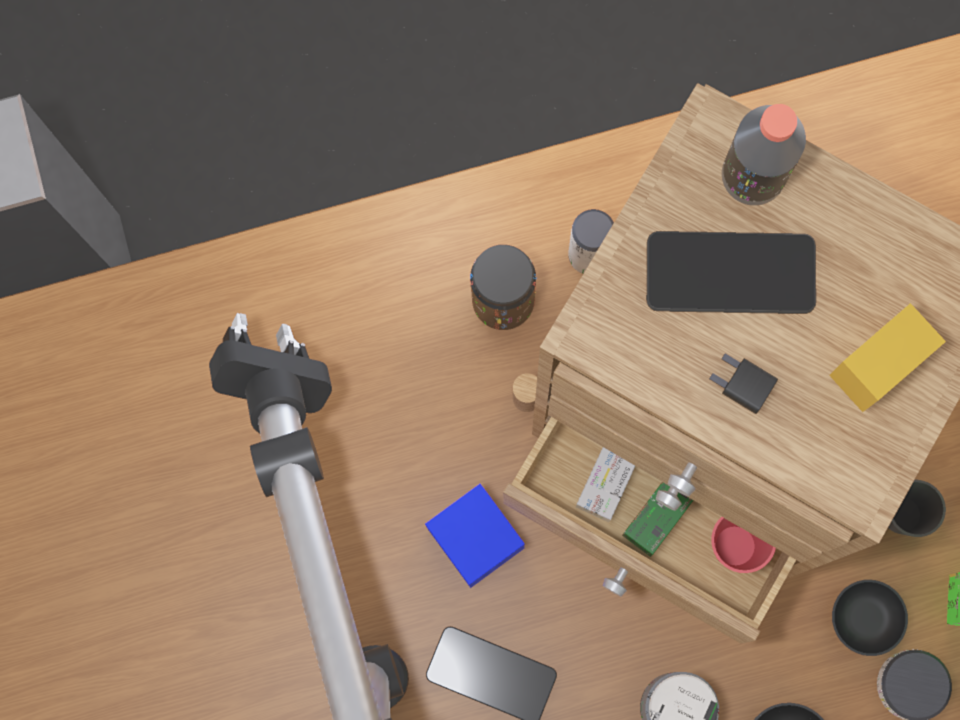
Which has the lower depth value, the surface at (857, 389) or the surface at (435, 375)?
The surface at (857, 389) is in front.
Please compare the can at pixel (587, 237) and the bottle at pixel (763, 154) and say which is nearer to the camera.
The bottle.
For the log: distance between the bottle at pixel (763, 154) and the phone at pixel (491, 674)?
Roughly 0.88 m in a straight line.
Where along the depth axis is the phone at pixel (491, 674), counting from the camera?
Maybe 2.24 m.
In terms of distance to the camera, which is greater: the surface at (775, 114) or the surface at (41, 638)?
The surface at (41, 638) is further.
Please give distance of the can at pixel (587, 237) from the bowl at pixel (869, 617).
Estimated: 0.58 m.
